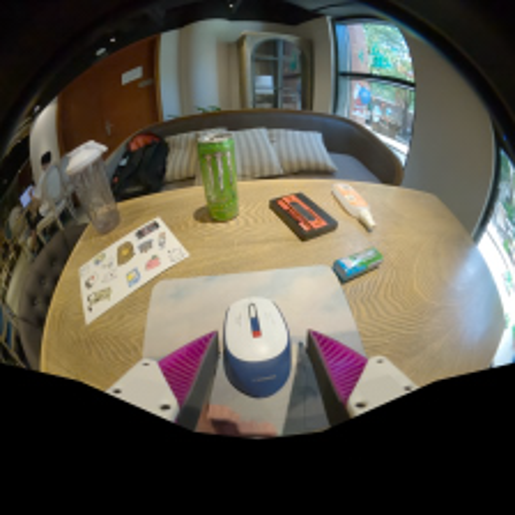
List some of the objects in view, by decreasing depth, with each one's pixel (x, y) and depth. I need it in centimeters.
- gray sofa: [355, 150]; 110.7 cm
- striped pillow: [182, 150]; 106.0 cm
- striped pillow: [254, 150]; 98.9 cm
- striped pillow: [300, 152]; 98.2 cm
- black backpack: [141, 168]; 92.0 cm
- white glue bottle: [343, 194]; 39.3 cm
- black cassette tape: [306, 219]; 33.9 cm
- sticker sheet: [148, 249]; 31.5 cm
- green drink can: [214, 152]; 26.5 cm
- gray mouse pad: [180, 311]; 23.7 cm
- white and blue computer mouse: [256, 343]; 16.7 cm

